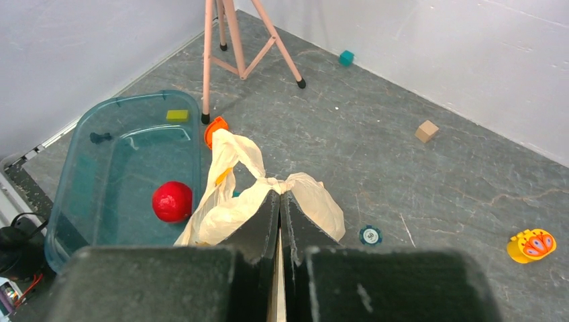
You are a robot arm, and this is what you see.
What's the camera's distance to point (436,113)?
About 65.3 cm.
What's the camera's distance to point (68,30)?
About 63.9 cm.
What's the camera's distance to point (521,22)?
About 46.7 cm.
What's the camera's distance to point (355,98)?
About 68.4 cm.
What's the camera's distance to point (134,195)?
About 58.5 cm.
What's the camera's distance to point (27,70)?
About 62.3 cm.
